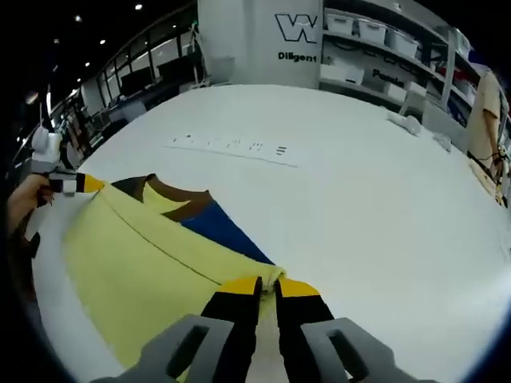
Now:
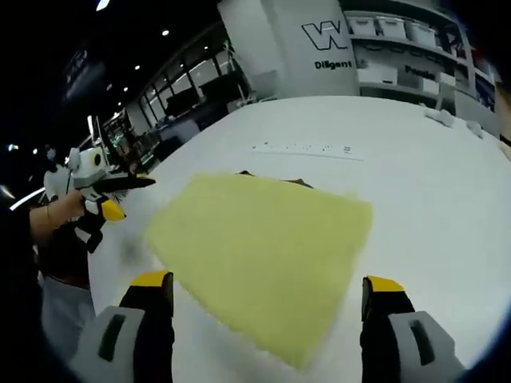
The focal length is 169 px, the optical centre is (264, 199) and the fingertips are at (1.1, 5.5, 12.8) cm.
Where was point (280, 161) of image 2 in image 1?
[194, 161]
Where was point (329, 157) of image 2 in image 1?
[255, 159]
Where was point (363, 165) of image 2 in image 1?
[297, 169]
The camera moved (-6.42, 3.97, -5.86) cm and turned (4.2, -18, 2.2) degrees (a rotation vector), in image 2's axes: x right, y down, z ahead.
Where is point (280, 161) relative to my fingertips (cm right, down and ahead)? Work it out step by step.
Match in image 1: (194, 161)
Lens distortion: too large to triangulate
Estimated depth ≈ 34.0 cm
Right of the camera ≈ 3.3 cm
Down from the camera ≈ -7.9 cm
Offset = (right, down, depth) − fingertips = (3.3, -7.9, 34.0) − (1.1, 5.5, 12.8) = (2.2, -13.4, 21.2) cm
Between the fingers? no
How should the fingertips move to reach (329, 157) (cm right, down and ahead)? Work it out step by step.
Match in image 1: (255, 159)
Lens distortion: too large to triangulate
Estimated depth ≈ 30.5 cm
Right of the camera ≈ 12.6 cm
Down from the camera ≈ -8.2 cm
Offset = (right, down, depth) − fingertips = (12.6, -8.2, 30.5) − (1.1, 5.5, 12.8) = (11.5, -13.7, 17.7) cm
Between the fingers? no
